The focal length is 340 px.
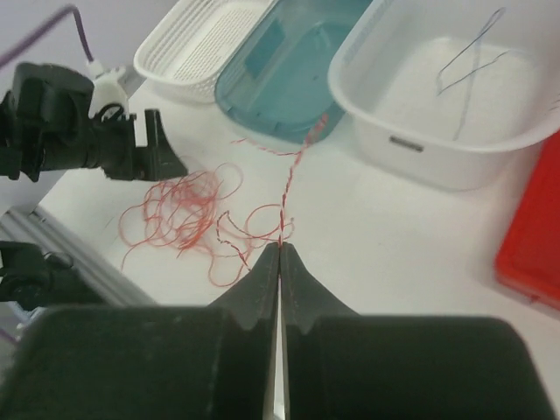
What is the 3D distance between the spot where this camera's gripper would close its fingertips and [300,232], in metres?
0.395

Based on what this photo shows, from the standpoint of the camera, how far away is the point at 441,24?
0.594 metres

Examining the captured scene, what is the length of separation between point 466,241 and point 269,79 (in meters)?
0.486

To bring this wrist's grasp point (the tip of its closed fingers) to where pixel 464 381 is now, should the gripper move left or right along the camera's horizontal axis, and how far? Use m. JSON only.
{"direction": "right", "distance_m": 0.017}

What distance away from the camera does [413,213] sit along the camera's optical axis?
50.8 cm

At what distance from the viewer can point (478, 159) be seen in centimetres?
40.6

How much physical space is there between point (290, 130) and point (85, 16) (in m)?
0.558

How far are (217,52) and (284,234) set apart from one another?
498 mm

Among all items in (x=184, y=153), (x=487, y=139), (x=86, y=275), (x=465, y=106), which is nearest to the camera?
(x=487, y=139)

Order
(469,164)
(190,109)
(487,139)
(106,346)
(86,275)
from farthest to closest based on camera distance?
1. (190,109)
2. (86,275)
3. (487,139)
4. (469,164)
5. (106,346)

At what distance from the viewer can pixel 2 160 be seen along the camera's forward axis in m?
0.349

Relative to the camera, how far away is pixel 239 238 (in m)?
0.568

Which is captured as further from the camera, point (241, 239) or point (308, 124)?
point (241, 239)

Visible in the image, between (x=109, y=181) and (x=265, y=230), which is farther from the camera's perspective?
(x=109, y=181)

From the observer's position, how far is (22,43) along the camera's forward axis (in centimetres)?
65.7

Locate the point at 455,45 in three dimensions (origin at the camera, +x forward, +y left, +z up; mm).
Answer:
(606, -312, 304)

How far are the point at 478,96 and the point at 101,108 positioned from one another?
0.565m

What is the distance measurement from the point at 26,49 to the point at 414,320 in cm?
88.1

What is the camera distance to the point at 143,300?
0.569m

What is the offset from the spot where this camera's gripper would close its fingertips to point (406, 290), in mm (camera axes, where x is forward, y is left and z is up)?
(315, -173, -87)

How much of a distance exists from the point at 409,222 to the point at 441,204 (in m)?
0.054

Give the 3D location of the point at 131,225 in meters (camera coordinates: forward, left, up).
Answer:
(0.643, 0.283, -0.020)

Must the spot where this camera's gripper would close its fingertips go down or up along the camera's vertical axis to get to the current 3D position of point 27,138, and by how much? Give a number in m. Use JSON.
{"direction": "up", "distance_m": 0.098}

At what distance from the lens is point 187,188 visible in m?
0.643

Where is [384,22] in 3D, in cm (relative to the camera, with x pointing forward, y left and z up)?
(53.2, -16.3, 30.2)

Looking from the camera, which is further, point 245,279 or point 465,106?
point 465,106

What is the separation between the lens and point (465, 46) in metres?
0.599
